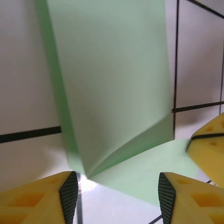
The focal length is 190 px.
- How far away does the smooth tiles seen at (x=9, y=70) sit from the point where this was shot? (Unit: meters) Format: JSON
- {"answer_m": 0.085}
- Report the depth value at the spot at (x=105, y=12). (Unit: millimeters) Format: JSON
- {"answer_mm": 113}
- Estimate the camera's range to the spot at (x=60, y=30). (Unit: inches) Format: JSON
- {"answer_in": 3.8}
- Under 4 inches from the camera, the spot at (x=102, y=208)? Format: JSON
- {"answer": false}
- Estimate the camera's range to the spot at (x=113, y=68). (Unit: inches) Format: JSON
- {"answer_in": 4.8}
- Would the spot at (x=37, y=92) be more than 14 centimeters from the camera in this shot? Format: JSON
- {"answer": false}
